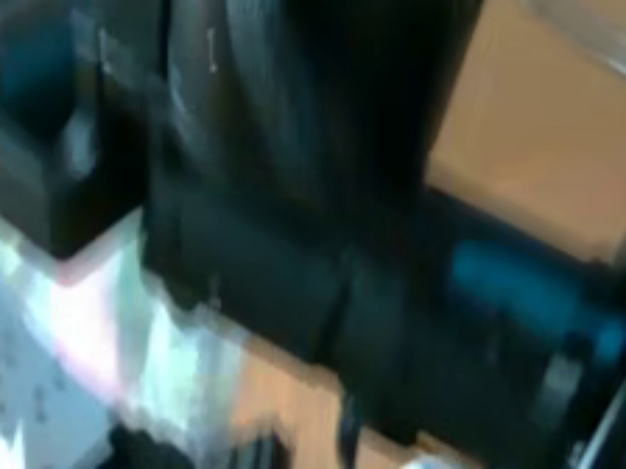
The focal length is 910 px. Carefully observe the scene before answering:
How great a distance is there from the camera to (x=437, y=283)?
7.09 inches

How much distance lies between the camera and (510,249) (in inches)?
7.28

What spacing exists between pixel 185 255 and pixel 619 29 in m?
0.802

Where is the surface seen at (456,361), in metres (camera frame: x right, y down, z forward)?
(0.029, 0.025, 0.178)

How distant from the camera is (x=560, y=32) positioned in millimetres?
899

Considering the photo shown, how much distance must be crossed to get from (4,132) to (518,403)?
124 mm

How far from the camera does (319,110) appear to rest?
0.475ft

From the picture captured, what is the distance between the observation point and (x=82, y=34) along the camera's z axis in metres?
0.206

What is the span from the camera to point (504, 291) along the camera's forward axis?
180mm

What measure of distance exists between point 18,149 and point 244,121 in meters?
0.075

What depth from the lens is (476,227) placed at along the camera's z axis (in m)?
0.187

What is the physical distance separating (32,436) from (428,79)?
1.140ft

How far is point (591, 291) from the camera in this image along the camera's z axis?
0.590 feet

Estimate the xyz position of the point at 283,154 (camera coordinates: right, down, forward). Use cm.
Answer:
(-0.5, -1.3, 15.4)

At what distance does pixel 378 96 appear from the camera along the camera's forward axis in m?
0.148

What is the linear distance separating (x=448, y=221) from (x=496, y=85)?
2.555 feet

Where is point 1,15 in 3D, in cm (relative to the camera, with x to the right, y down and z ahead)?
(-7.2, -5.1, 21.4)

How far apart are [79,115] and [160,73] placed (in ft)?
0.181
